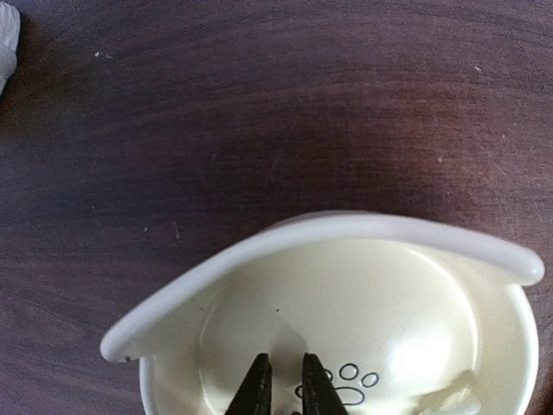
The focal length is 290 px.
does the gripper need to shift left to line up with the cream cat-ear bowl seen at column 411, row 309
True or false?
false
